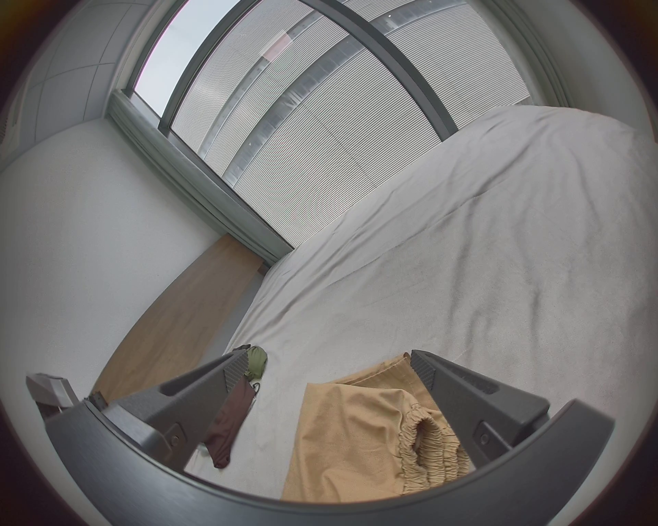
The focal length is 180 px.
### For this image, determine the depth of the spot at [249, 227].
It's about 49.7 in away.

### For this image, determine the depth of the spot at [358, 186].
It's about 43.6 in away.

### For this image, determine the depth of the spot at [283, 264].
It's about 48.2 in away.

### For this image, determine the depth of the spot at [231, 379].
It's about 2.7 in away.

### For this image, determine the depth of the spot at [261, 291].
It's about 44.6 in away.

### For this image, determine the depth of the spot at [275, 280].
It's about 42.4 in away.

